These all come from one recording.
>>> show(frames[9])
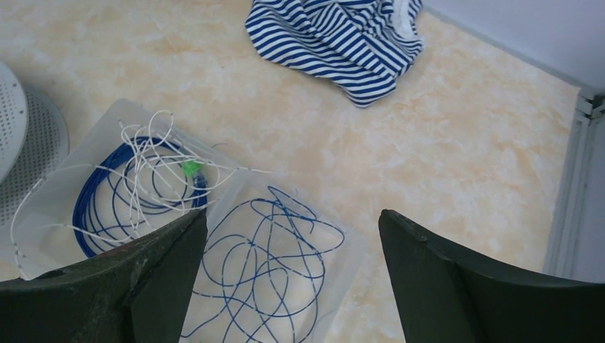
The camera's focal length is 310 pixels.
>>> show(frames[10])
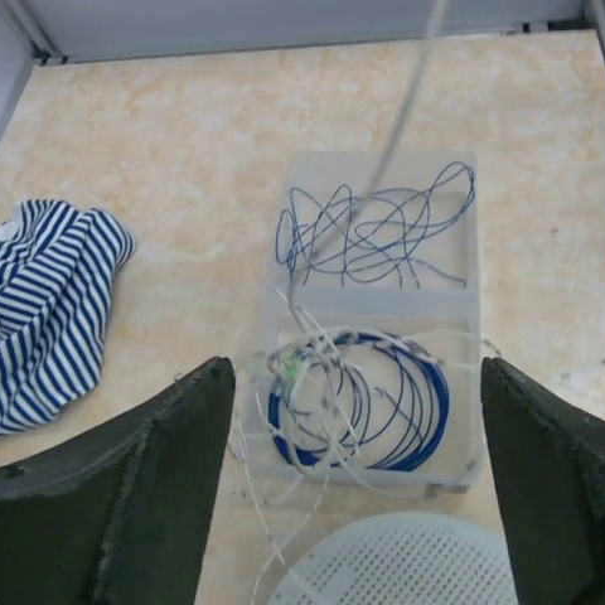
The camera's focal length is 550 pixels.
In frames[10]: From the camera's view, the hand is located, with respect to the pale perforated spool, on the left.
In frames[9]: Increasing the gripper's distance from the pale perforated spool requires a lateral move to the right.
